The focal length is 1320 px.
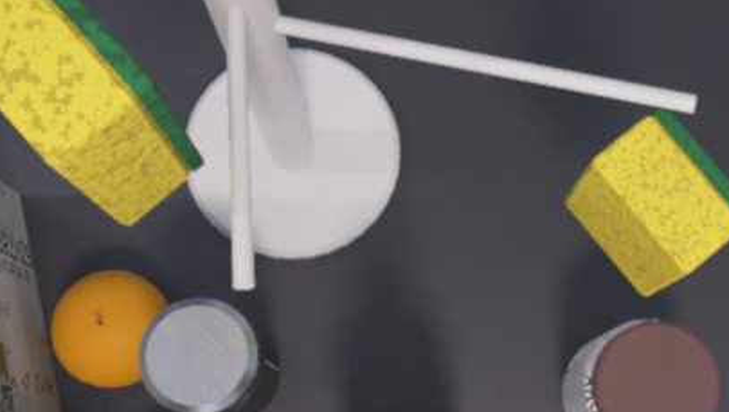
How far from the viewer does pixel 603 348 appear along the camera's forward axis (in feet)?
2.071

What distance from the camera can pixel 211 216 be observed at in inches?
29.02

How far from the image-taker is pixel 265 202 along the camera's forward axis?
2.418 feet

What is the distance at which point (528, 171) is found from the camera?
2.465ft

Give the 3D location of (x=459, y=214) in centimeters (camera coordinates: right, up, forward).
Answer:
(5.4, -0.5, 74.8)

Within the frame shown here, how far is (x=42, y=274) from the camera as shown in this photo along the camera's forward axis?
74.7 centimetres

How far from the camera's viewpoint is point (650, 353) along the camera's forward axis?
62.2 cm

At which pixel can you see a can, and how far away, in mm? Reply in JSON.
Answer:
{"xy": [207, 362], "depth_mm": 602}

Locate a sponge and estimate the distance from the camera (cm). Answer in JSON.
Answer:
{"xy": [51, 65], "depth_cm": 38.4}

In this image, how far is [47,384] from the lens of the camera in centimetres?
71.7

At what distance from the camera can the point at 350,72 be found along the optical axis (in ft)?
2.459
